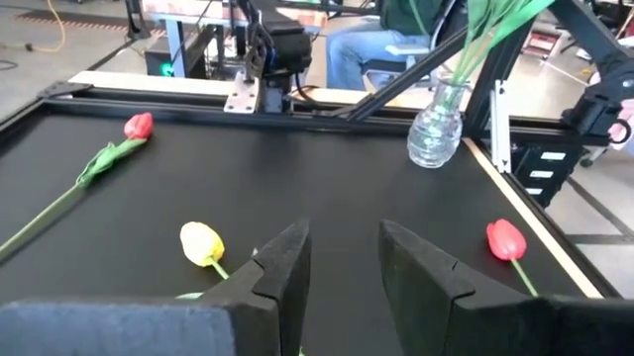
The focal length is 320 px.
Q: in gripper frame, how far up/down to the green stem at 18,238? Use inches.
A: 4.2 in down
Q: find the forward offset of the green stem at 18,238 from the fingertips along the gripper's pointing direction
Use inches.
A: 7.0 in
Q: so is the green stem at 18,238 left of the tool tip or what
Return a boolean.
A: True
